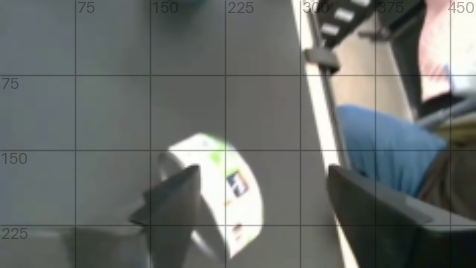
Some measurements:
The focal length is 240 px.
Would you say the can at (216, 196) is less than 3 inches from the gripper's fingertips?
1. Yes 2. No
1
